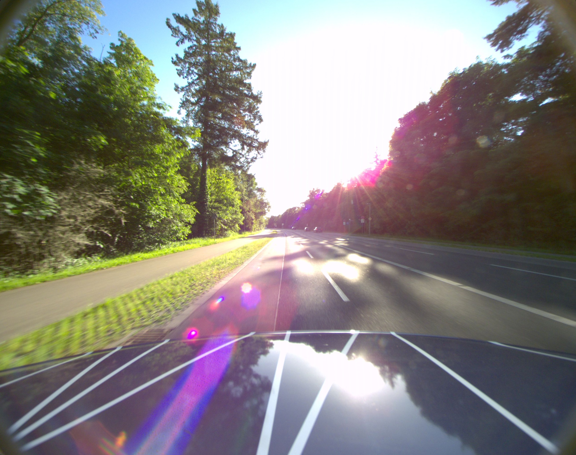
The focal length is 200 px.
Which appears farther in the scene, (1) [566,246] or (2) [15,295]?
(1) [566,246]

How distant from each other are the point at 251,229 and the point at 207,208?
29.2 metres

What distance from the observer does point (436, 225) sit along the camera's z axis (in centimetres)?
2120

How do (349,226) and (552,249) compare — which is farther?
(349,226)

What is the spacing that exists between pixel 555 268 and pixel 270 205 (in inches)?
2554

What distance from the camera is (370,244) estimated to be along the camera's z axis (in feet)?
56.9

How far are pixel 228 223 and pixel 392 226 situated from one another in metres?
25.5

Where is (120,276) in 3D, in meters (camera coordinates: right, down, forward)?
(-5.91, 1.64, 7.10)

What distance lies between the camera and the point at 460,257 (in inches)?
382

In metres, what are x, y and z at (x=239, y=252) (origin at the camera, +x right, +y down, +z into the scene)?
(-3.16, 1.45, 12.97)

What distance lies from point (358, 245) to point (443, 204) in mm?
11029

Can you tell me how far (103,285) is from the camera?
6008 millimetres

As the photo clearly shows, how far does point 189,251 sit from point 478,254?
17.0m

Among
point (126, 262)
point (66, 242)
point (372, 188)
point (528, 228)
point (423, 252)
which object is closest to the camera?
point (66, 242)

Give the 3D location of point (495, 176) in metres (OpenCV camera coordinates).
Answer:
(17.79, -4.61, 17.41)

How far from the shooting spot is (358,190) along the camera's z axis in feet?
155

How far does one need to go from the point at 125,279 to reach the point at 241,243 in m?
14.8

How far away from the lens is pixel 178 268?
28.2 feet

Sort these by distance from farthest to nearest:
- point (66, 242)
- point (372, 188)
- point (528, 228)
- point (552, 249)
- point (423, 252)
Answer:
point (372, 188)
point (528, 228)
point (552, 249)
point (423, 252)
point (66, 242)

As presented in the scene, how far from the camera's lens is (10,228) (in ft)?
21.4

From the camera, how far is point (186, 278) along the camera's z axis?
669 cm

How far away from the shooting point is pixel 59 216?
655 cm

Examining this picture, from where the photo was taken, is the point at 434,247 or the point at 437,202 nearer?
the point at 434,247
